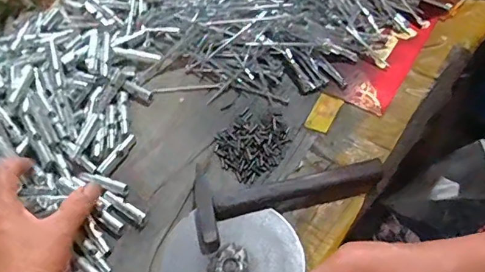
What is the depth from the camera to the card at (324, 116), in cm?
46.7
